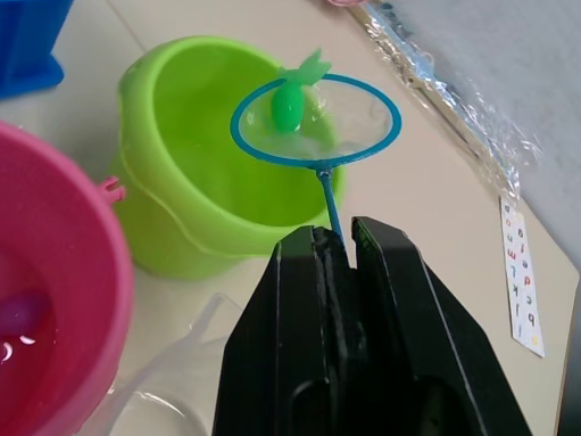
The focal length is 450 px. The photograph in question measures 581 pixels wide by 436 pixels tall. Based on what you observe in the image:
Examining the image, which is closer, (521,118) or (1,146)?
(1,146)

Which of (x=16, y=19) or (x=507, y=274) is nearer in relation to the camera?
(x=16, y=19)

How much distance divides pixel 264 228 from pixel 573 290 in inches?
22.00

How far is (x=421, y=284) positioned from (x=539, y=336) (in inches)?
20.13

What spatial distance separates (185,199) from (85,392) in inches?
3.31

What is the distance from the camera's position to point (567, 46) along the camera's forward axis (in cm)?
54.5

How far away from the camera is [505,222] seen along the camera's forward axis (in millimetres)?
549

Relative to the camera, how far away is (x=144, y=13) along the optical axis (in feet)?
1.15

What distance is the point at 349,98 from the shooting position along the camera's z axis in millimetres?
211

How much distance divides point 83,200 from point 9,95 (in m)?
0.14

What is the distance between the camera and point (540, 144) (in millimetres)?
619

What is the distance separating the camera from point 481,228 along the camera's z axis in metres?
0.51

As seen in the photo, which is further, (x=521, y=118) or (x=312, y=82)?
(x=521, y=118)

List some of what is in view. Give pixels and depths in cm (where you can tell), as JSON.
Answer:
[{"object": "net", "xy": [317, 122]}, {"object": "green fish", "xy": [287, 106], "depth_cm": 20.3}, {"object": "pink fish", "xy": [14, 314], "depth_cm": 20.1}]

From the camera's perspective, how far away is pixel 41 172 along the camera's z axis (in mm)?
162

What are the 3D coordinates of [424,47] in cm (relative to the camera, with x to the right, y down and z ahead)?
(17.9, -22.8, 57.4)

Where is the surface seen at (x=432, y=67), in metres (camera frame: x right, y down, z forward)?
(0.191, -0.202, 0.580)

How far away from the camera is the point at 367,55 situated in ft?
1.72
